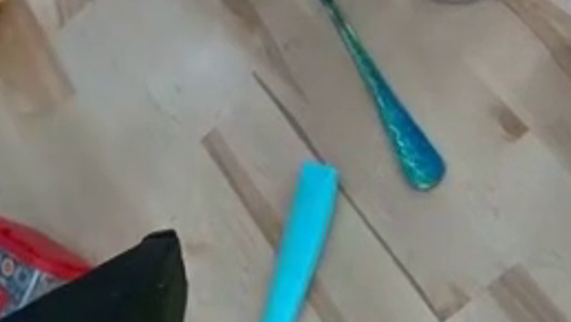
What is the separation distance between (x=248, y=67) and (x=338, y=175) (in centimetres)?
8.4

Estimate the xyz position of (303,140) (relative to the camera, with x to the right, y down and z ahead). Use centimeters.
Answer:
(1.0, -1.1, 36.8)

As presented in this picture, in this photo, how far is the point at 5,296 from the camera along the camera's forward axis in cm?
35.1

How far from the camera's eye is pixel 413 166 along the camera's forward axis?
0.338 m

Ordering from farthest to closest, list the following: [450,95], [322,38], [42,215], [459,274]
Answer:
[42,215]
[322,38]
[450,95]
[459,274]

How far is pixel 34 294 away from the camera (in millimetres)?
347

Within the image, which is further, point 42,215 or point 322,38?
point 42,215

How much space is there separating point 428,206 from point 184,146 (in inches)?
5.44

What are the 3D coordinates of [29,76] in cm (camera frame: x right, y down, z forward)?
(-15.3, -5.2, 45.1)

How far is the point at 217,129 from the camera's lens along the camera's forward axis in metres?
0.389

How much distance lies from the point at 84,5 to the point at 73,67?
0.042 metres

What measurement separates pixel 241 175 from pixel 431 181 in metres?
0.100

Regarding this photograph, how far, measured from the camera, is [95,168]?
41.1 centimetres

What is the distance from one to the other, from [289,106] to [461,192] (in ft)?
0.335

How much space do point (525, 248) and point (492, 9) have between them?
0.121 meters

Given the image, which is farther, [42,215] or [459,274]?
[42,215]

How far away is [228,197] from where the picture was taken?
1.229 feet

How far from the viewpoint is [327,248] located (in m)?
0.346

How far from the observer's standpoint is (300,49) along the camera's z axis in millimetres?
385

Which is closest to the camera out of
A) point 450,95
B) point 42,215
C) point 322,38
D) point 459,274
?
point 459,274

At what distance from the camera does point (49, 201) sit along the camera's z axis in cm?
41.6

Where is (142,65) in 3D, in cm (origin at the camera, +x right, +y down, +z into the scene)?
(-8.1, -5.5, 42.1)
